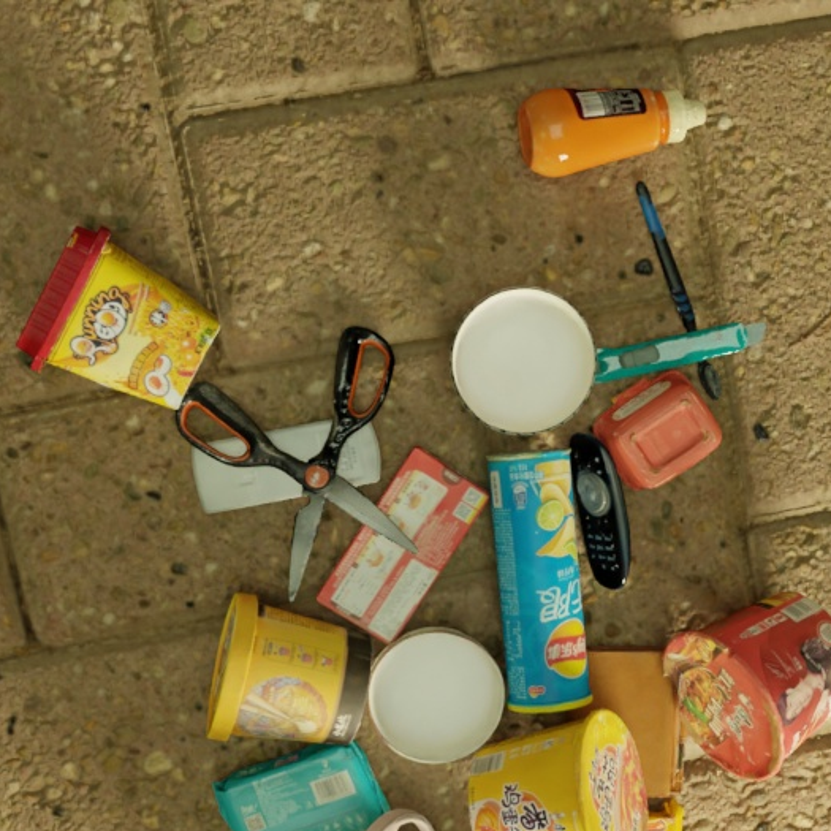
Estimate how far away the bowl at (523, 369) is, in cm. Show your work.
Edges: (525, 287), (525, 435)
True size ≈ 11.8 cm
Apparent size = 435 - 287 = 148 px
Focal length ≈ 1450 px
Depth = focal length × true size / apparent size = 1450 × 11.8 / 148 = 115.6 cm
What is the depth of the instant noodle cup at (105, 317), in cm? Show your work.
Edges: (44, 286), (199, 366)
True size ≈ 13.3 cm
Apparent size = √((199 - 44)² + (366 - 286)²) = 174 px
Depth = focal length × true size / apparent size = 1450 × 13.3 / 174 = 110.8 cm
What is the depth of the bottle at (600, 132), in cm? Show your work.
Edges: (516, 122), (705, 122)
True size ≈ 14.8 cm
Apparent size = 705 - 516 = 189 px
Depth = focal length × true size / apparent size = 1450 × 14.8 / 189 = 113.5 cm
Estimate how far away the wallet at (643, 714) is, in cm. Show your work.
Edges: (626, 649), (654, 800)
True size ≈ 13.2 cm
Apparent size = √((654 - 626)² + (800 - 649)²) = 154 px
Depth = focal length × true size / apparent size = 1450 × 13.2 / 154 = 124.3 cm
